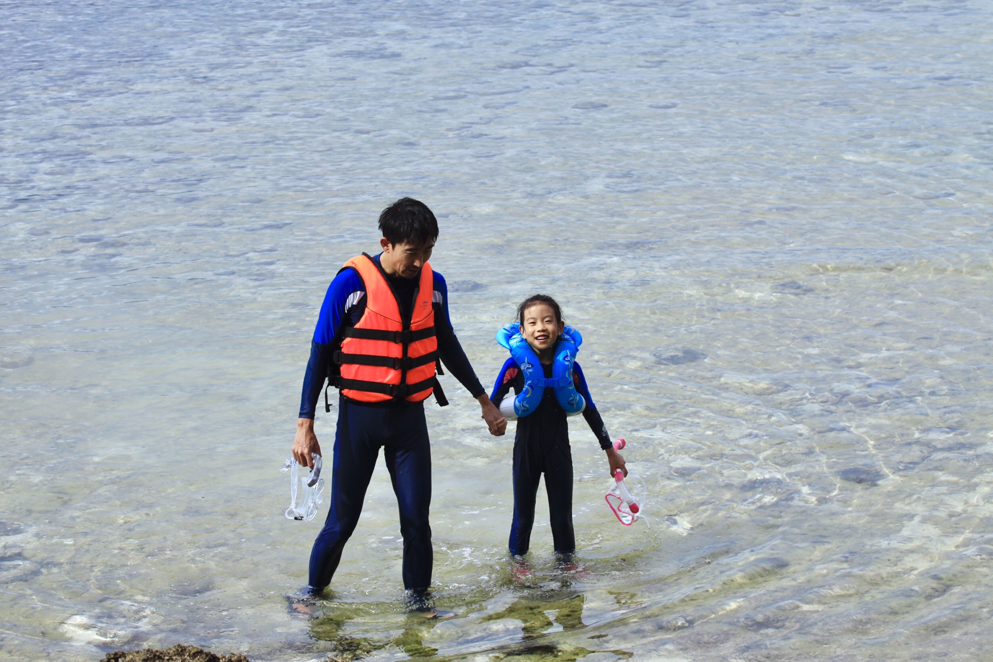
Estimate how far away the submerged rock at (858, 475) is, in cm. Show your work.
Opposite edges: (839, 473), (883, 477)
Physical size ≈ 24.1 cm
Size in pixels = sqrt((883 - 839)^2 + (477 - 473)^2) = 44 px
Focal length ≈ 2170 px
Depth = focal length * physical size / size in pixels = 2170 * 24.1 / 44 = 1188.6 cm
